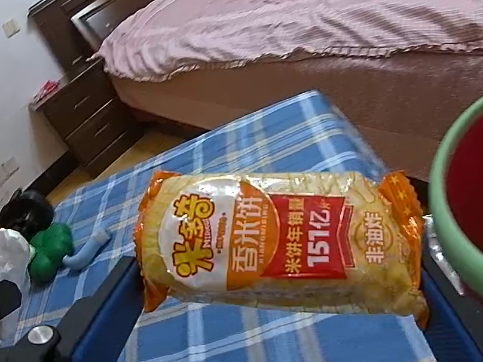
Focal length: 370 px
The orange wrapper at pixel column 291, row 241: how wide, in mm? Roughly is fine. about 39 millimetres
